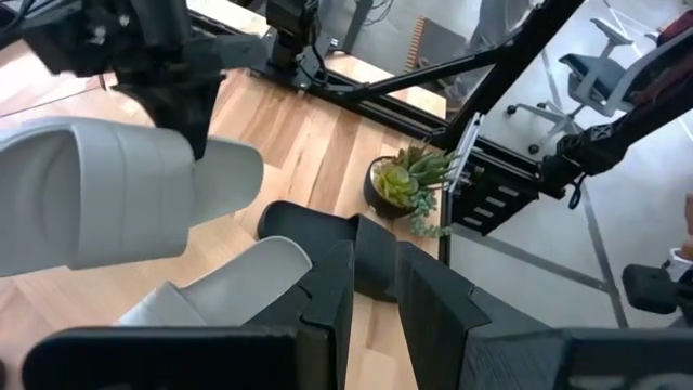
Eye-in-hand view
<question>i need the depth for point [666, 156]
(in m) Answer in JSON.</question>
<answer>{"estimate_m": 3.162}</answer>
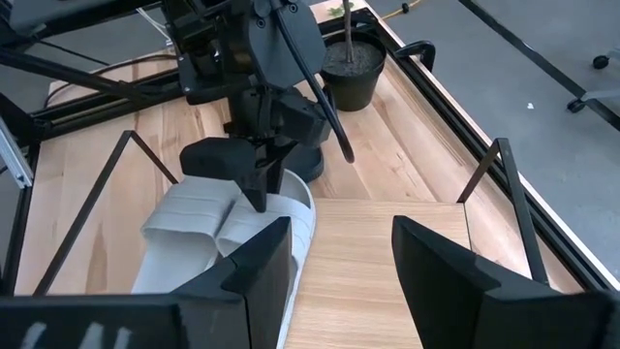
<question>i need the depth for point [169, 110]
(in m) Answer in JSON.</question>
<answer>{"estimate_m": 0.635}</answer>
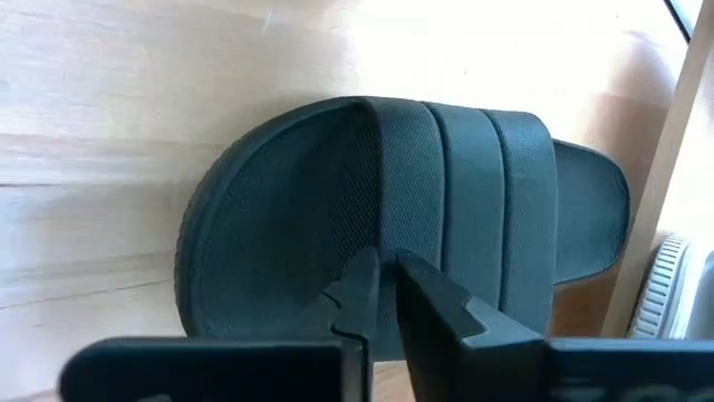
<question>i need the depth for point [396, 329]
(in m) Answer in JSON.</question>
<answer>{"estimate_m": 0.109}</answer>
